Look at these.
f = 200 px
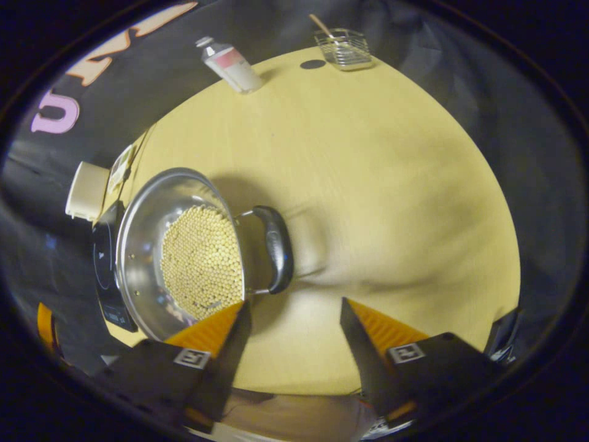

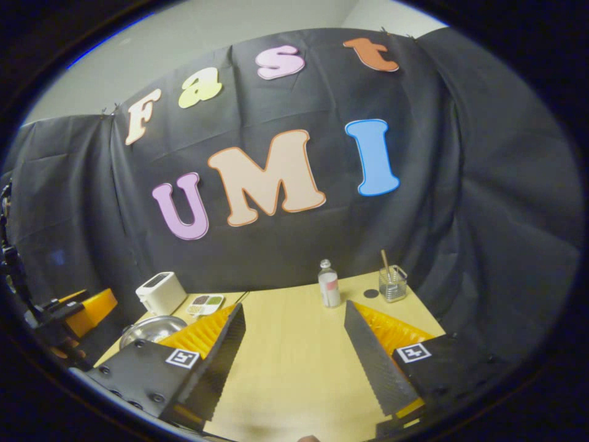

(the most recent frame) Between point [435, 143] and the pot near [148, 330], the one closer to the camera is the pot near [148, 330].
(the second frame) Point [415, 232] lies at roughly 0.713 m from the camera.
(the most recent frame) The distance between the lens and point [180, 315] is 0.663 m.
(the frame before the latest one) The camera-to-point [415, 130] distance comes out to 0.196 m.
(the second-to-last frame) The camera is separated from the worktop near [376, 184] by 0.203 m.
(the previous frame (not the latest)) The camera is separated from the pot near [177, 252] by 0.278 m.
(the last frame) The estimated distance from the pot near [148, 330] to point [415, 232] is 1.126 m.
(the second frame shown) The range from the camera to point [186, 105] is 0.599 m.
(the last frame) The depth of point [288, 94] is 0.573 m.
